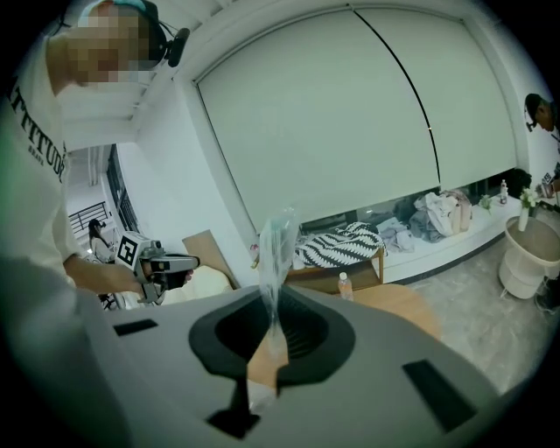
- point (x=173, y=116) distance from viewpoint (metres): 0.908
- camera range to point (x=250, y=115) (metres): 0.921
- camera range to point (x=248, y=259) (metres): 1.226
